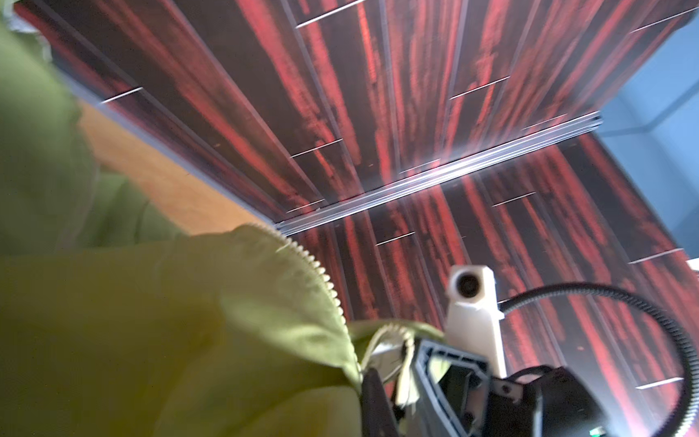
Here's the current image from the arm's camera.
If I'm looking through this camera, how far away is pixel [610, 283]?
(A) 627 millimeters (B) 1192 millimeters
(A)
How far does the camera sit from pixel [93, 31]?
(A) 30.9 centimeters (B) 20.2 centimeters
(A)
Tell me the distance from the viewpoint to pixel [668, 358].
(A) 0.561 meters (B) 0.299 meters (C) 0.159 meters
(A)
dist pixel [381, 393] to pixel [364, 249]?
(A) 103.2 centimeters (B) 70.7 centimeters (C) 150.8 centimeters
(B)
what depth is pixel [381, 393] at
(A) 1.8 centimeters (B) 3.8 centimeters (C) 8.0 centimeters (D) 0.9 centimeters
(C)
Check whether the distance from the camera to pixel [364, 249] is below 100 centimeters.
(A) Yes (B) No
(A)
